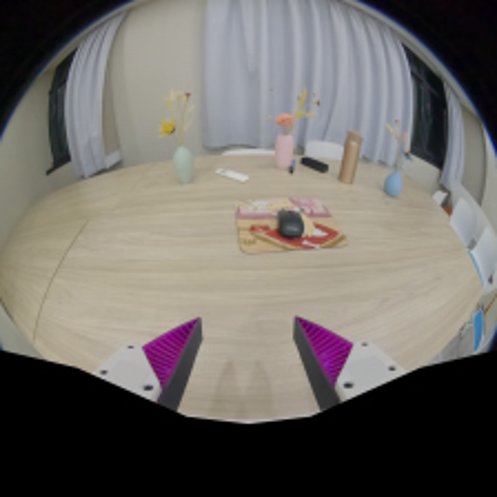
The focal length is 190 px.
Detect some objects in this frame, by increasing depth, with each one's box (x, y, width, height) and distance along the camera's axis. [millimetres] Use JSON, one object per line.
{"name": "black computer mouse", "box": [277, 211, 27, 26], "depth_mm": 418}
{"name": "yellow artificial flower", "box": [160, 120, 15, 15], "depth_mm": 476}
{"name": "colorful mouse pad", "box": [237, 197, 109, 56], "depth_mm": 477}
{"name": "light green vase", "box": [173, 146, 22, 38], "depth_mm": 554}
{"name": "pink artificial flower", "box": [275, 113, 20, 13], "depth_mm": 559}
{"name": "brown cylindrical bottle", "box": [339, 131, 25, 53], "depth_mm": 562}
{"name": "blue vase", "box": [384, 171, 18, 26], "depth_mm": 582}
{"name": "pink vase", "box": [275, 133, 20, 38], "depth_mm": 645}
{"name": "white remote control", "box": [215, 169, 33, 13], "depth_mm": 646}
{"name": "white chair", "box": [304, 142, 40, 18], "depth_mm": 1172}

